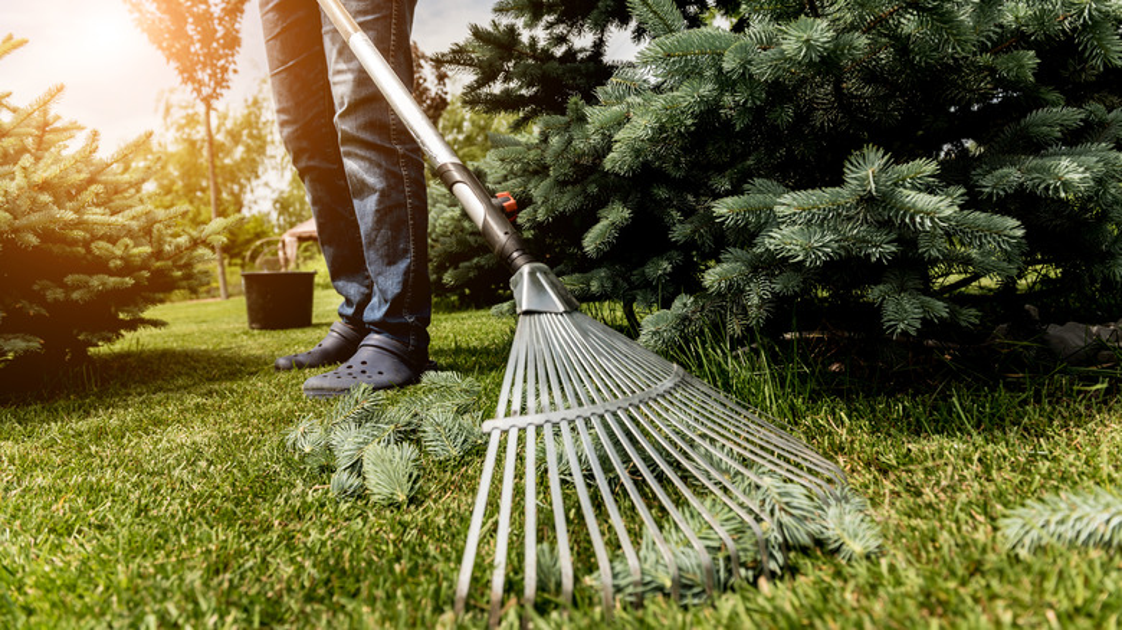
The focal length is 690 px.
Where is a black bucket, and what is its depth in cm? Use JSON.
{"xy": [278, 299], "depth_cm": 296.9}
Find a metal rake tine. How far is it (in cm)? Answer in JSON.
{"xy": [486, 482], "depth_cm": 73.6}
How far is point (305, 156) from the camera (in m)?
1.520
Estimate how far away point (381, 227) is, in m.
1.372
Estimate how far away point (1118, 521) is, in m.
0.688
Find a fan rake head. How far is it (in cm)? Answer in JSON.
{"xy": [623, 472], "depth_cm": 77.0}
